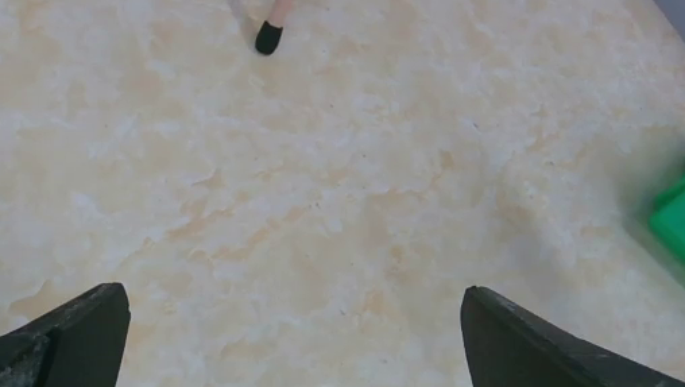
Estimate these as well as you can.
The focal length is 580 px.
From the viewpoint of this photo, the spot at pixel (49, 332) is 10 cm away.
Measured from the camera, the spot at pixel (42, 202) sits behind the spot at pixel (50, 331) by 28 cm.
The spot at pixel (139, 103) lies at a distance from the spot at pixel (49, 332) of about 38 cm.
